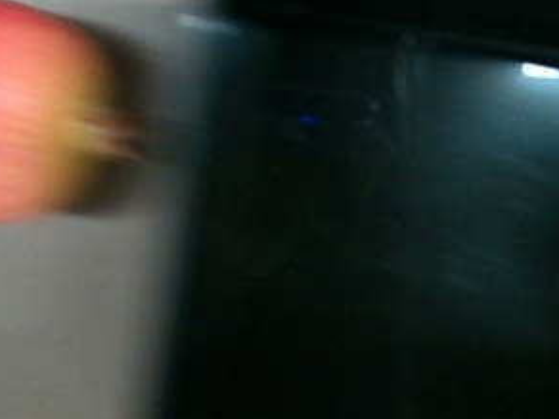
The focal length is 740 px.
> Point x=6, y=12 — depth?
[A] 23.1 centimeters
[B] 6.5 centimeters
[C] 12.2 centimeters
[D] 3.4 centimeters
[A] 23.1 centimeters
> Point x=335, y=54 — depth?
[A] 27.8 centimeters
[B] 54.7 centimeters
[A] 27.8 centimeters
> Point x=282, y=66 — depth?
[A] 88.3 centimeters
[B] 27.9 centimeters
[C] 15.7 centimeters
[D] 49.7 centimeters
[B] 27.9 centimeters
> Point x=408, y=278 — depth?
[A] 125.1 centimeters
[B] 14.0 centimeters
[C] 60.3 centimeters
[D] 29.1 centimeters
[D] 29.1 centimeters
> Point x=48, y=418 — depth?
[A] 4.4 centimeters
[B] 30.8 centimeters
[C] 16.1 centimeters
[D] 8.4 centimeters
[B] 30.8 centimeters
> Point x=255, y=266 — depth?
[A] 16.6 centimeters
[B] 51.2 centimeters
[C] 29.2 centimeters
[C] 29.2 centimeters
> Not the pixel distance, the real one: how far is point x=408, y=278 from point x=335, y=54?
[A] 3.2 centimeters
[B] 9.1 centimeters
[C] 6.4 centimeters
[D] 4.5 centimeters
[B] 9.1 centimeters
